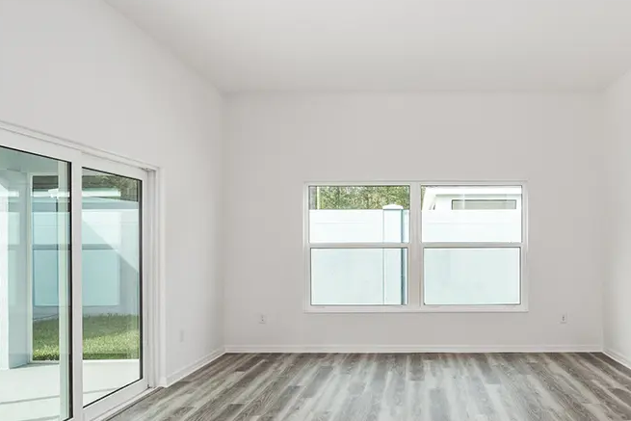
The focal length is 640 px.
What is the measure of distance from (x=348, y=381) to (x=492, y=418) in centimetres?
162

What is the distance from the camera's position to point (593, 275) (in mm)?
6684

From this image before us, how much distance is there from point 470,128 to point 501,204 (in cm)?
92

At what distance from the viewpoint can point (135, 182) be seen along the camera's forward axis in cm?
544

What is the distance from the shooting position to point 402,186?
23.5ft

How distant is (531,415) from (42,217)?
133 inches

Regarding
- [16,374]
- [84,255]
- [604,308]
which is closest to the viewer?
[16,374]

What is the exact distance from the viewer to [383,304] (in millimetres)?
7129

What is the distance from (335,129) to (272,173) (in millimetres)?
857

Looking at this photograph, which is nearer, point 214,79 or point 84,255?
point 84,255

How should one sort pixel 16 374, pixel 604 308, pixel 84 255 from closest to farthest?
pixel 16 374, pixel 84 255, pixel 604 308

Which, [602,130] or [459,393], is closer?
[459,393]

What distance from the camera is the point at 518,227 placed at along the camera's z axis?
22.9 feet

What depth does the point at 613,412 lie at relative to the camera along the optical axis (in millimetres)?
4200

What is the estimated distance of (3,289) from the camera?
3.70 meters

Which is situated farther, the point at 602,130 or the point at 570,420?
the point at 602,130

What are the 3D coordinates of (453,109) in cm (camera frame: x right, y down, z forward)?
(156, -112, 704)

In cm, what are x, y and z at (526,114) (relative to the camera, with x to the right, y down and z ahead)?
(237, -107, 690)

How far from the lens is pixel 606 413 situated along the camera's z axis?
4182mm

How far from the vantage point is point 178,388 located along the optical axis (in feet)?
18.1

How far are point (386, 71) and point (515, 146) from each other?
1.78 meters

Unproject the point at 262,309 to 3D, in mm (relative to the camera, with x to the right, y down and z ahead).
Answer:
(-536, 1114, 7229)

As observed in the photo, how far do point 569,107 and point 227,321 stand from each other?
14.7 feet
